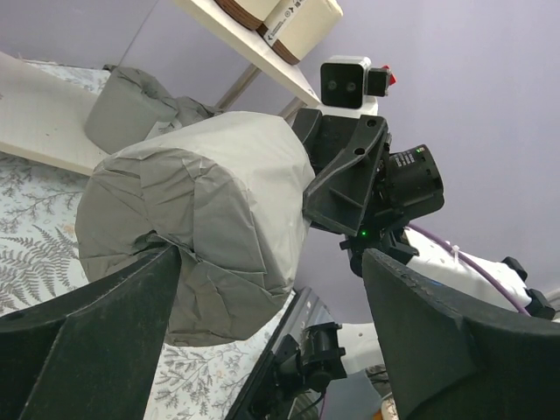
Would you say the spot at (24,66) is behind the spot at (500,297), depth-wise, from the camera's view? (yes/no) -> yes
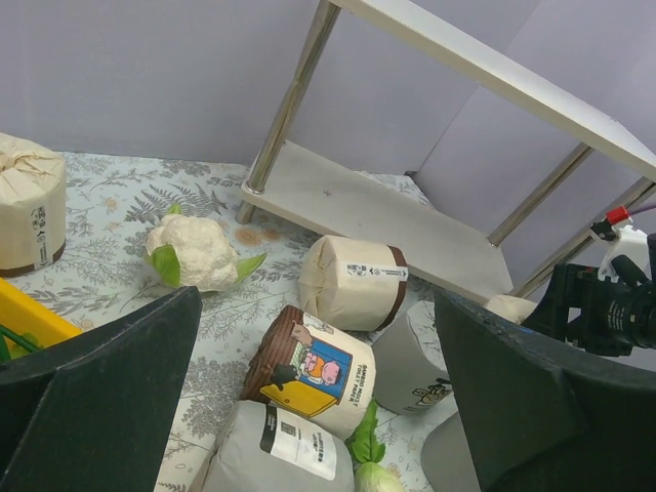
Would you say the spot at (75,298) is behind the spot at (115,19), depth-wise, from the camera's view? (yes/no) -> no
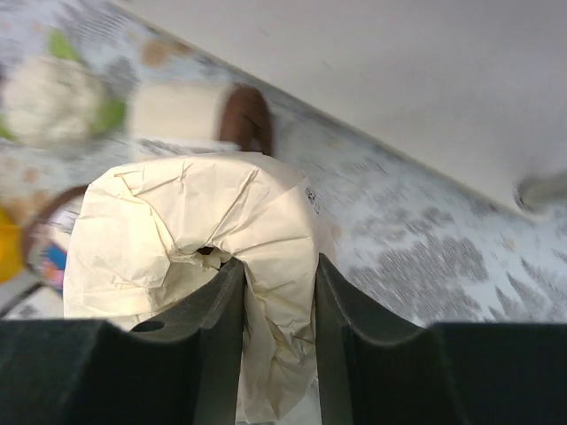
Would you say the spot at (35,150) is behind the spot at (267,19), depth-wise, from the camera's view? (yes/no) -> yes
